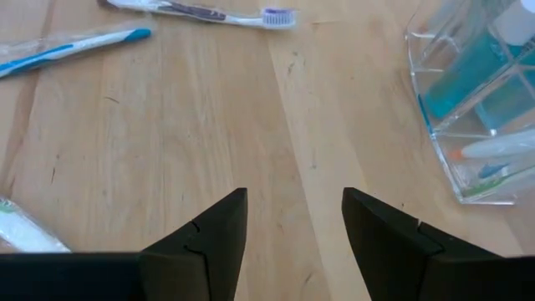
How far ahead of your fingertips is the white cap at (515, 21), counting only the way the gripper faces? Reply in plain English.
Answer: Measured along the approach axis, the fingertips are short of the white cap at (515, 21) by 73 mm.
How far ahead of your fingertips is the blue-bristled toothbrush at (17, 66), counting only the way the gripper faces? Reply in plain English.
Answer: Measured along the approach axis, the fingertips are short of the blue-bristled toothbrush at (17, 66) by 115 mm.
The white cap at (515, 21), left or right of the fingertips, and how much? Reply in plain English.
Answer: With respect to the gripper tips, the lateral displacement of the white cap at (515, 21) is 130 mm right.
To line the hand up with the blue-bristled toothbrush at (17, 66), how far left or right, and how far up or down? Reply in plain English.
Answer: The sideways and vertical offset from the gripper's axis to the blue-bristled toothbrush at (17, 66) is 200 mm left and 45 mm up.
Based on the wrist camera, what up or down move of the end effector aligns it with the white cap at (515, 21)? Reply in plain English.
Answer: On the wrist cam picture, the white cap at (515, 21) is away from where the fingers aim, vertically, by 72 mm up.
